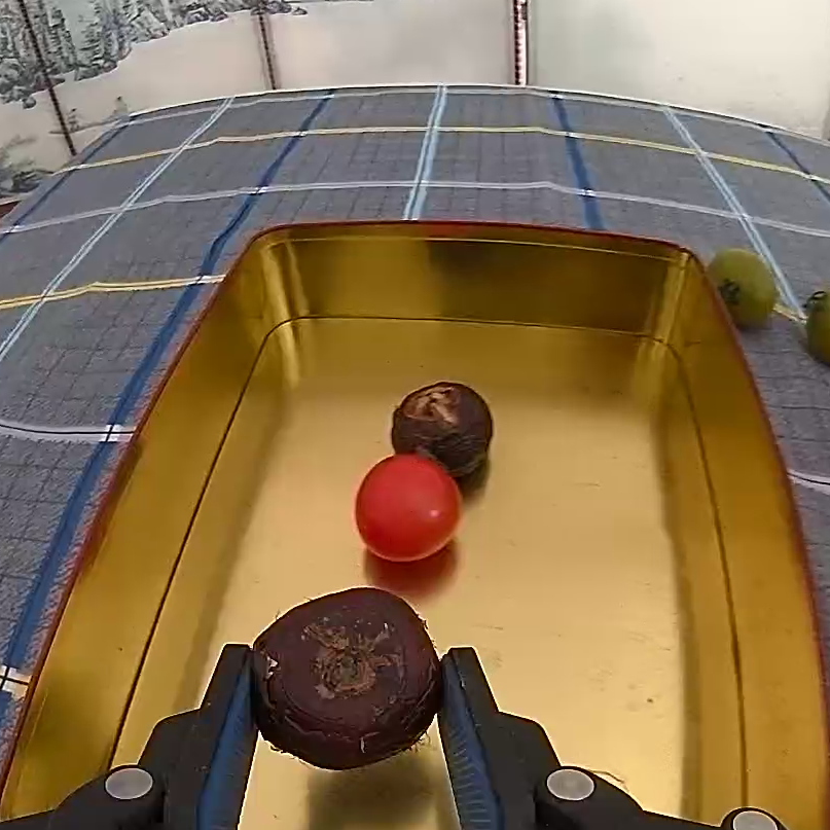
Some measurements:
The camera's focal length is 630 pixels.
Query: Sweeping your gaze up the frame from its lower edge, which would you notice first, the red fruit at pixel (407, 505) or the dark brown fruit at pixel (345, 668)?
Options: the dark brown fruit | the red fruit
Result: the dark brown fruit
Query: If the two objects were slid sideways until they lined up along the camera's line of sight, which would block the other from view, the red fruit at pixel (407, 505) or the dark brown fruit at pixel (345, 668)?
Options: the red fruit | the dark brown fruit
Result: the dark brown fruit
Query: Does a band rising from the image's bottom edge touch the dark brown fruit at pixel (345, 668) before it touches the red fruit at pixel (407, 505)?
Options: yes | no
Result: yes
